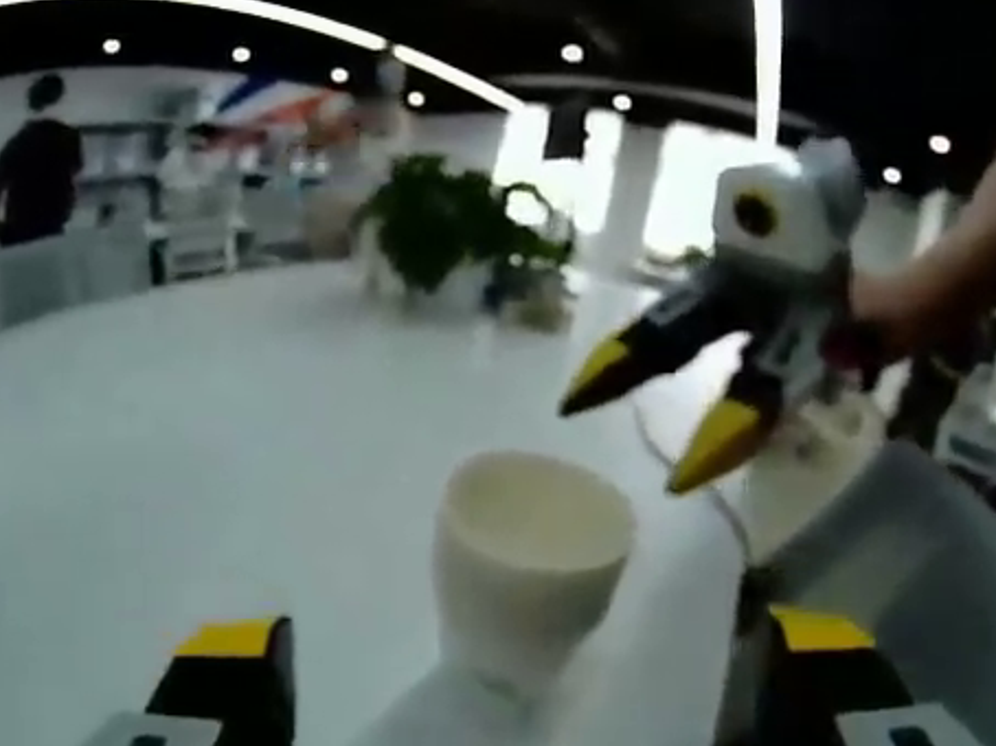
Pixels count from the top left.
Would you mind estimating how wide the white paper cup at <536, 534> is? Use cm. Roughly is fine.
7 cm
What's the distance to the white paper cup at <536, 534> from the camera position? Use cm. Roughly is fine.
16 cm
